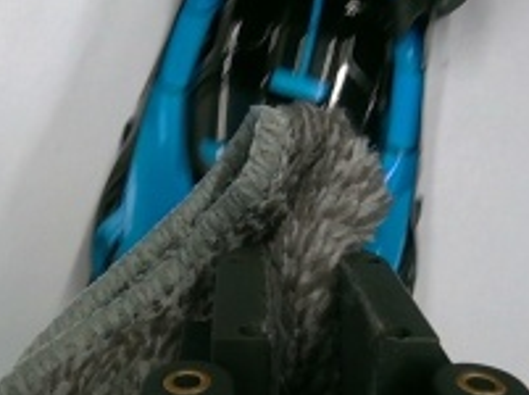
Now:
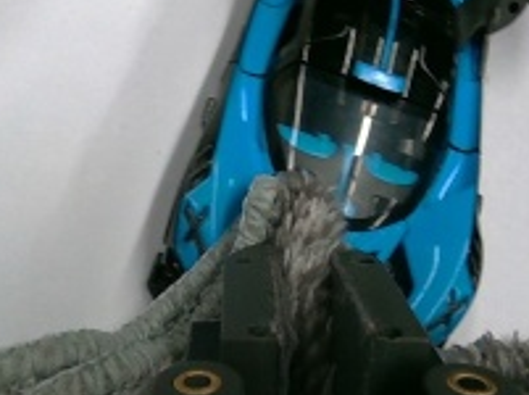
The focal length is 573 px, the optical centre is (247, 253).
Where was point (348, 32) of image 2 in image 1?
[269, 38]
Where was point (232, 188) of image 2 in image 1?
[151, 215]
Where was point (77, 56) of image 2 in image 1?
[11, 79]
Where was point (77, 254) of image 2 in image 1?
[13, 284]
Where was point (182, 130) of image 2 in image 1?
[120, 147]
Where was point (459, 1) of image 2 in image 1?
out of view
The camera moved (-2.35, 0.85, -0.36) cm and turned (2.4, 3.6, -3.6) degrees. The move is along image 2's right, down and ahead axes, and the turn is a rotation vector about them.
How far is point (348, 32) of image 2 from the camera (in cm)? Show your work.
Match in image 1: (269, 38)
Lens distortion: small
Corrected for the turn = (269, 38) rotated by (-2.4, -3.6, 3.6) degrees = (245, 66)
Parallax in x = 245 - 348 = -103 px
Pixels from centre = 245 - 247 = -2 px
Depth = (focal length * move right - pixels from centre * move ahead) / parallax = (573 * (-2.35) - (-2) * (-0.36)) / (-103) = (-1346.55 - 0.72) / (-103) = -1347.27 / (-103) = 13.1 cm
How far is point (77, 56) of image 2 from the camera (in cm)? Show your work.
Match in image 1: (11, 79)
Lens distortion: small
Corrected for the turn = (11, 79) rotated by (-2.4, -3.6, 3.6) degrees = (-18, 85)
Parallax in x = -18 - 77 = -95 px
Pixels from centre = -18 - 247 = -265 px
Depth = (focal length * move right - pixels from centre * move ahead) / parallax = (573 * (-2.35) - (-265) * (-0.36)) / (-95) = (-1346.55 - 95.4) / (-95) = -1441.95 / (-95) = 15.2 cm
